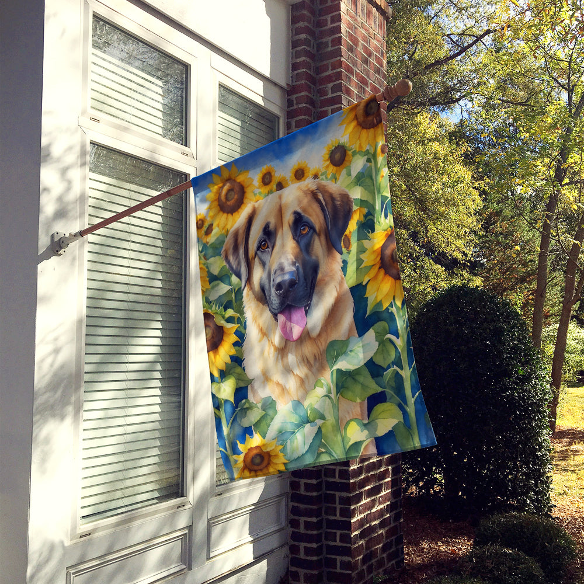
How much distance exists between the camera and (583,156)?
7750mm

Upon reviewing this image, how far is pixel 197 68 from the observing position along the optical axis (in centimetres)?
376

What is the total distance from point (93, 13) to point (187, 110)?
80 cm

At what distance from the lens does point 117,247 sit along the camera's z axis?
3.22 m

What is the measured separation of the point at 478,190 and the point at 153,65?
13735mm

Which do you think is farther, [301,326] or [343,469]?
[343,469]

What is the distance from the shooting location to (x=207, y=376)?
3691mm

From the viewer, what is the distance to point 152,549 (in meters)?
3.24

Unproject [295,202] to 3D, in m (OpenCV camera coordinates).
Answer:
(0.01, -0.39, 2.51)

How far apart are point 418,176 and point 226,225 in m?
9.25

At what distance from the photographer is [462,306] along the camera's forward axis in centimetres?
610

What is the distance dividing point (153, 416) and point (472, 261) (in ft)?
49.6

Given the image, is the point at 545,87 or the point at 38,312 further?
the point at 545,87

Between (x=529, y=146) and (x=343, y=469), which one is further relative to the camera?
(x=529, y=146)

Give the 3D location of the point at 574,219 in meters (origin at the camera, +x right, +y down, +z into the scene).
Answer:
(5.86, -1.50, 12.06)

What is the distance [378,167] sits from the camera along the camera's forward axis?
238 centimetres

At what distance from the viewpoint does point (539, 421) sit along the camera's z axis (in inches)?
233

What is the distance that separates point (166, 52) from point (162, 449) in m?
2.40

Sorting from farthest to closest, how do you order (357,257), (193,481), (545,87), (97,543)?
(545,87) → (193,481) → (97,543) → (357,257)

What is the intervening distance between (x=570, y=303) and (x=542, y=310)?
58 cm

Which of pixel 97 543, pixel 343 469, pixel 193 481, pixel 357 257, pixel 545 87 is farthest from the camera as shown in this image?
pixel 545 87

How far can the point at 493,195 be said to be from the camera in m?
8.90

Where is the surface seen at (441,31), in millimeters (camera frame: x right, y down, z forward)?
(3102, -5400, 12039)
